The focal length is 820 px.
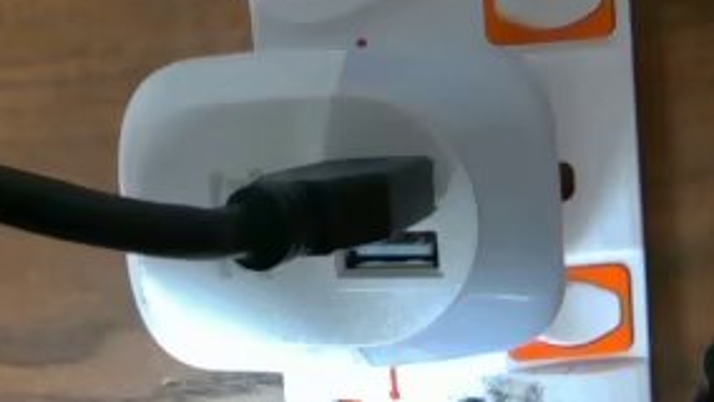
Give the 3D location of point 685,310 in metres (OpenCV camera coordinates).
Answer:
(0.060, 0.020, 0.162)

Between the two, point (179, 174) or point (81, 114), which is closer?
point (179, 174)

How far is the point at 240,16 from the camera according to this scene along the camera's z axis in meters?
0.173

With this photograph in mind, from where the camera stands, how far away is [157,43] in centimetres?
17.9

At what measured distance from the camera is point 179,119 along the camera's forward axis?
0.118 m

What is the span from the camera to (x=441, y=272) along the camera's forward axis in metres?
0.112

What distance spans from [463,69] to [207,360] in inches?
2.36

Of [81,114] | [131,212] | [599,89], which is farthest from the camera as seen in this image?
[81,114]

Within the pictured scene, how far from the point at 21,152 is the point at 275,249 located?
138mm

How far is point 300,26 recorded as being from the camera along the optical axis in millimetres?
142

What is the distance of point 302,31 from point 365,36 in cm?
1.1

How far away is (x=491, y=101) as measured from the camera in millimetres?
111

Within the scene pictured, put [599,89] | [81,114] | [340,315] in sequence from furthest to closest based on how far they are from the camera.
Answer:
[81,114]
[599,89]
[340,315]

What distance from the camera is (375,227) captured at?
0.292 feet

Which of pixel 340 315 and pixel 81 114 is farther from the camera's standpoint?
pixel 81 114

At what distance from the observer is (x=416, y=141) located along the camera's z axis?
10.9 cm

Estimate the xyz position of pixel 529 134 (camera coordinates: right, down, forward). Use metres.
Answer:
(0.022, -0.009, 0.111)

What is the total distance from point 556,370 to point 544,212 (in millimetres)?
43

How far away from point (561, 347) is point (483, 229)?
44 millimetres

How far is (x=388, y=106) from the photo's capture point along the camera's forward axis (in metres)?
0.110

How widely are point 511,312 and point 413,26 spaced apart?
0.168 ft

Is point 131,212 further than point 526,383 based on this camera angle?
No

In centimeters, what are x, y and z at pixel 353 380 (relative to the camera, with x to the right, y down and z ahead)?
(-0.1, 3.3, 15.2)
